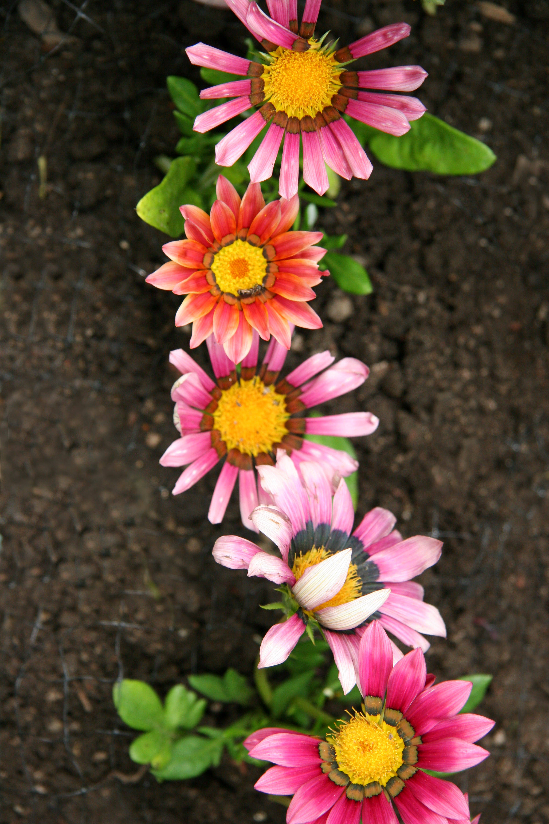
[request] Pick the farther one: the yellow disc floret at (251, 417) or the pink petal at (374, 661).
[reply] yellow disc floret
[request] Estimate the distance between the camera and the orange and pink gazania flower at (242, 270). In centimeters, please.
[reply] 27.3
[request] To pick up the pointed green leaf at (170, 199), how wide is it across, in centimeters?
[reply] 1.6
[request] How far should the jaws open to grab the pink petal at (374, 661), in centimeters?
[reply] 0.9
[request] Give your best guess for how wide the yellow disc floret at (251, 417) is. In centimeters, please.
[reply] 2.3
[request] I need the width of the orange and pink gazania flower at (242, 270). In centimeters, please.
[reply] 5.4
